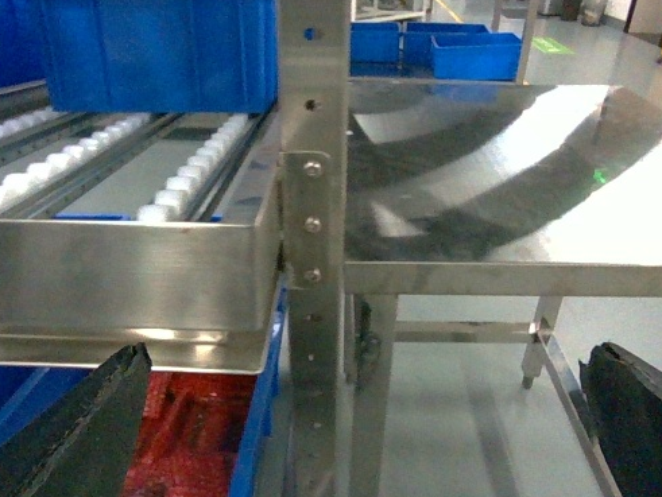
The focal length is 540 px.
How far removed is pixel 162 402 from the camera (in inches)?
33.66

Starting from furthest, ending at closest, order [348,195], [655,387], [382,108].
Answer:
[382,108] > [348,195] > [655,387]

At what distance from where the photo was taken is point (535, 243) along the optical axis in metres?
0.544

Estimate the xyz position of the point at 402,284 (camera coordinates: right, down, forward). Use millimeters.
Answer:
(67, 35, 518)

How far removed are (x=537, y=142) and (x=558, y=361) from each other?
64.9 cm

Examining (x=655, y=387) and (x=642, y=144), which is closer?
(x=655, y=387)

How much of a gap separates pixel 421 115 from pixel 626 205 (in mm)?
370

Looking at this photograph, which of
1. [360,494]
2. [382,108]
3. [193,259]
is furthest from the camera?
[382,108]

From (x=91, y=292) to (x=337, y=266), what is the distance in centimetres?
21.7

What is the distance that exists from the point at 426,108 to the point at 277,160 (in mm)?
577

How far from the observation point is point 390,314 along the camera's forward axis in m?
0.554

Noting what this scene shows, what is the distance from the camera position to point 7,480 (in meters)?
0.065

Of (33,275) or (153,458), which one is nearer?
(33,275)

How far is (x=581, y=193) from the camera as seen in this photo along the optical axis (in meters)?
0.645

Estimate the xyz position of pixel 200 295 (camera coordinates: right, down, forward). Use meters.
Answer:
(-0.074, 0.027, 0.306)

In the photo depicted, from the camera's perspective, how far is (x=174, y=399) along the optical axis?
868 mm

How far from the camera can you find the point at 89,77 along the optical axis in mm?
735

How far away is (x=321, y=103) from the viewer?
38.5 centimetres

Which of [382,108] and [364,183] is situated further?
[382,108]

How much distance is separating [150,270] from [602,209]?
0.511 m

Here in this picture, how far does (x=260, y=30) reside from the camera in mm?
696

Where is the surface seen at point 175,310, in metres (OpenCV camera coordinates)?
(-0.089, 0.036, 0.309)

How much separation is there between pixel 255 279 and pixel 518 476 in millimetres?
1133
